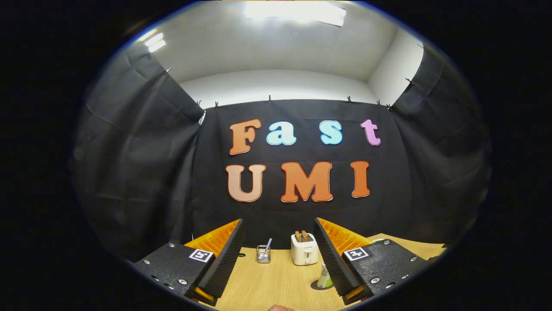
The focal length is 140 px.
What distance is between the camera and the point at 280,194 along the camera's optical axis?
853mm

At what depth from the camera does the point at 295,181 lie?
2.847 feet

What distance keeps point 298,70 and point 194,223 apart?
3.174 m

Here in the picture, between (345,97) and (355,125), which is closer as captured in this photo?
(355,125)

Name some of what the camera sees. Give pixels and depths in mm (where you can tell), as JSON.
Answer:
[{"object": "white toaster", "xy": [305, 249], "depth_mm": 493}, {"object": "small clear glass cup", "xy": [262, 254]}, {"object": "dark round coaster", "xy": [316, 287]}, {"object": "wooden table", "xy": [267, 280]}]

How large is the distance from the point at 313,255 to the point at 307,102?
1323mm

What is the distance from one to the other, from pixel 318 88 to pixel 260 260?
2.658m

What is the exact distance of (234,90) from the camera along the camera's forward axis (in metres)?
2.063

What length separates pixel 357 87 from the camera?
2203 mm

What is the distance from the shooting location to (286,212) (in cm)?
81.2

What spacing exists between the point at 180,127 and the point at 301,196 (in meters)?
1.065

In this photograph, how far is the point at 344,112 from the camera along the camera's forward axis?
111.2cm

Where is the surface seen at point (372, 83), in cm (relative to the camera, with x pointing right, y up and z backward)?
(208.0, 197.7, -215.6)

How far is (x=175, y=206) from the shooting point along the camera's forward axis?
0.693 m

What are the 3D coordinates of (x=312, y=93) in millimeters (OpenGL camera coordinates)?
(548, 1281, -2037)

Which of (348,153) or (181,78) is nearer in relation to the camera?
(348,153)

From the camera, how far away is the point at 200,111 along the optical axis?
1167mm

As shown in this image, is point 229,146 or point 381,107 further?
point 381,107
